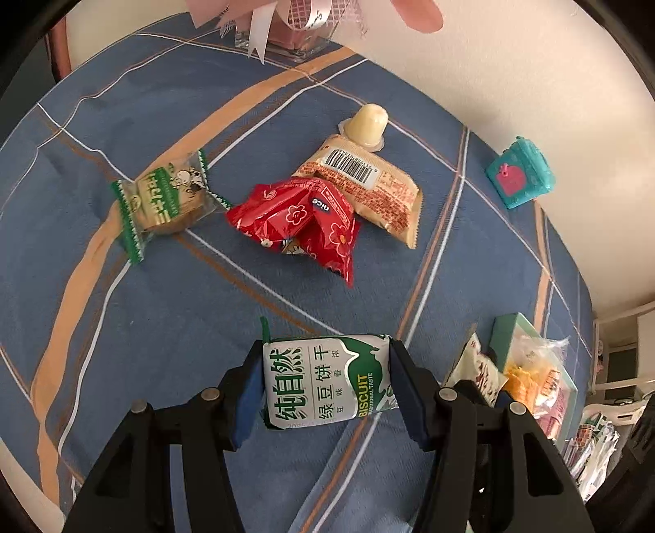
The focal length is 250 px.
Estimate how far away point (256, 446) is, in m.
0.129
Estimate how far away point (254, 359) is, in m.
0.093
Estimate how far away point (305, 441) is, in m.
0.139
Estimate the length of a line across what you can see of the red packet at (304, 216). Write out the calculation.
Real span ~ 5.0 cm
Endpoints: (287, 253), (322, 179)
Apparent span = sqrt((322 - 287)**2 + (253 - 179)**2) = 82 px
